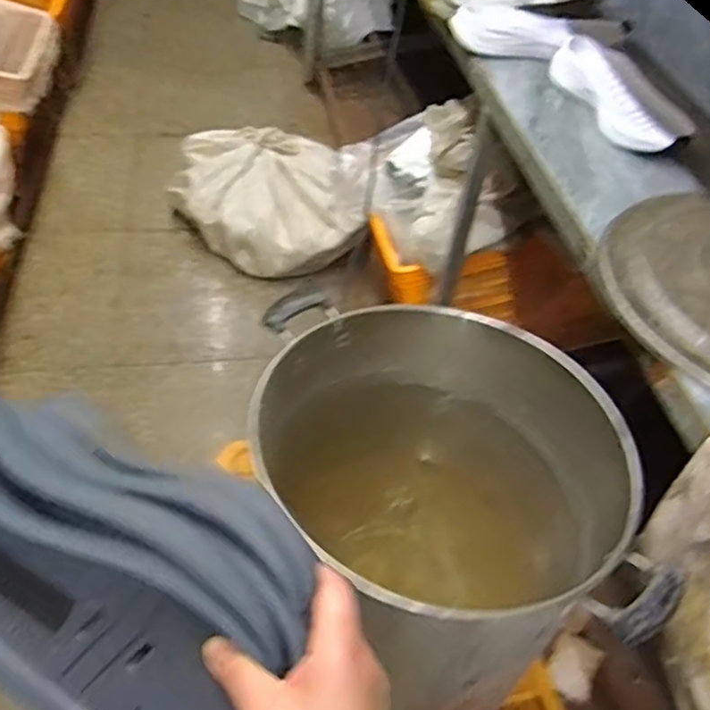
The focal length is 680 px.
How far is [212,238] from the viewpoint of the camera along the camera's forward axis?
2.186 meters

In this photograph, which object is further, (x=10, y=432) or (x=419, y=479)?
(x=419, y=479)

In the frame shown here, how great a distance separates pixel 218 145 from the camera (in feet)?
7.265

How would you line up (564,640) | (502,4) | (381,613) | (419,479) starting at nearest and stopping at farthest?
(381,613) → (419,479) → (502,4) → (564,640)

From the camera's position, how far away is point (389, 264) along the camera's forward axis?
4.977 ft

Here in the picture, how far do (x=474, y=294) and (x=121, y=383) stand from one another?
933 mm

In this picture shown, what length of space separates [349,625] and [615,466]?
50.5cm

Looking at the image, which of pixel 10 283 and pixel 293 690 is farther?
pixel 10 283

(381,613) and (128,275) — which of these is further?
(128,275)

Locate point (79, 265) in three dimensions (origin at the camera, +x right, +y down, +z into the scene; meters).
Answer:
(-0.864, -0.281, 2.121)

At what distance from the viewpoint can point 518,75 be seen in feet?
3.800

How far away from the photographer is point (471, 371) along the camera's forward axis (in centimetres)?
86.7

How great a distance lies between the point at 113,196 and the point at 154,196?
0.190 metres

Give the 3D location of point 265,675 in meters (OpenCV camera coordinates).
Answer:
(-0.044, 0.157, 0.332)

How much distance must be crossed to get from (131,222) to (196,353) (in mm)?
619

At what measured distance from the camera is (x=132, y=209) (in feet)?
7.674

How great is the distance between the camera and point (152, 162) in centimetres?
249.4

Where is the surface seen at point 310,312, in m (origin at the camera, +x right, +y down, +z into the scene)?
(-0.054, -0.052, 0.814)

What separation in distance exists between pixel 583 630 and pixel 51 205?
210.5 cm

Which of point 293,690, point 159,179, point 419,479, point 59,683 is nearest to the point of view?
point 293,690

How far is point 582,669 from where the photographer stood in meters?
1.418

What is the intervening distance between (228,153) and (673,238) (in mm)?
1671

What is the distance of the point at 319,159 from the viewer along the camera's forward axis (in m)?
2.234
